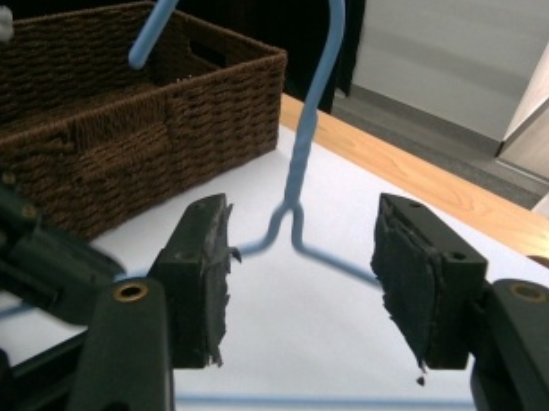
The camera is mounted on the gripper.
- the spot at (67, 15) camera distance: 46.7 cm
- the spot at (544, 124) farther than the spot at (43, 320) by: 152.1 cm
- the spot at (254, 376) or the spot at (260, 190) farther away: the spot at (260, 190)
- the basket at (97, 115) camera depth: 28.9 cm
- distance the spot at (67, 15) to the basket at (97, 115): 27.1 cm
- farther from camera (the spot at (249, 365) vs the spot at (546, 161)): the spot at (546, 161)
